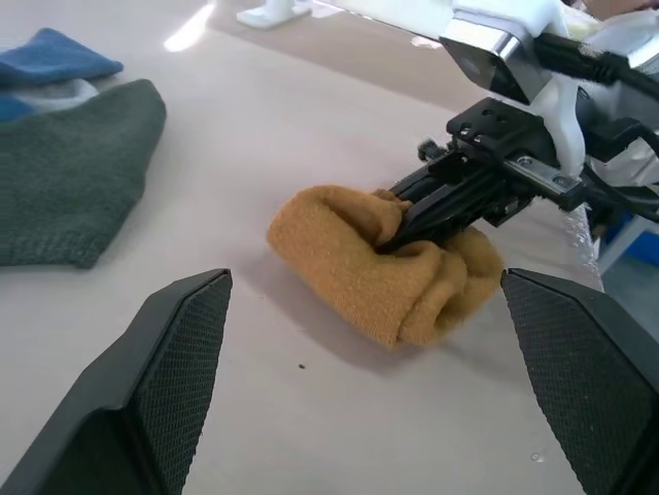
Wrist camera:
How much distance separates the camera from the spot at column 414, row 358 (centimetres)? about 17.4 cm
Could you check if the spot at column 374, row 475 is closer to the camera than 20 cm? yes
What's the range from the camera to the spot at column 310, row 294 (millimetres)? about 192 mm
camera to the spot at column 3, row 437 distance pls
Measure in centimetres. about 12.2 cm
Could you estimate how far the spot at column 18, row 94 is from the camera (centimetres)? about 23.8 cm
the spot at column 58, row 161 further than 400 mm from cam no
